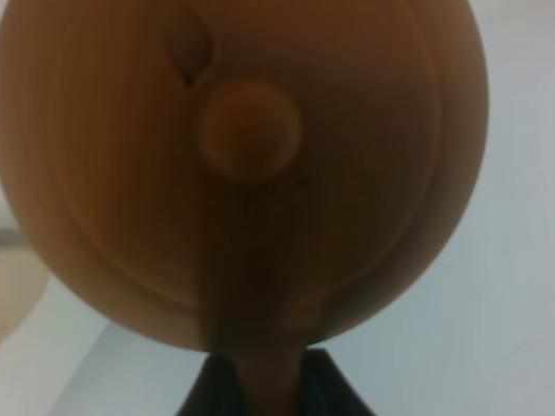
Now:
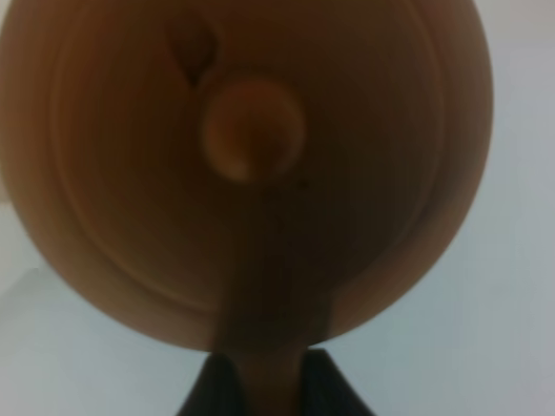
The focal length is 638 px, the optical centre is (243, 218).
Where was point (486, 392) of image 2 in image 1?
out of view
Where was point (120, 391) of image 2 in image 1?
out of view
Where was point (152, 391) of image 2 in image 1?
out of view
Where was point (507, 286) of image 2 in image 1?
[527, 328]
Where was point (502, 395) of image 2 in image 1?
out of view
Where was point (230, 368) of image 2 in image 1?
on the gripper
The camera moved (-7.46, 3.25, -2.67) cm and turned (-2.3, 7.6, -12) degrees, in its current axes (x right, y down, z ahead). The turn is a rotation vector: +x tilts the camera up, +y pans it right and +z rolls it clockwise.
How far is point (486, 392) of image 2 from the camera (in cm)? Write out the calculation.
Match in image 1: out of view, so can't triangulate
Estimated depth ≈ 46.4 cm
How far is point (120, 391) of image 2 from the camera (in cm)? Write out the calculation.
Match in image 1: out of view, so can't triangulate
Estimated depth ≈ 46.8 cm
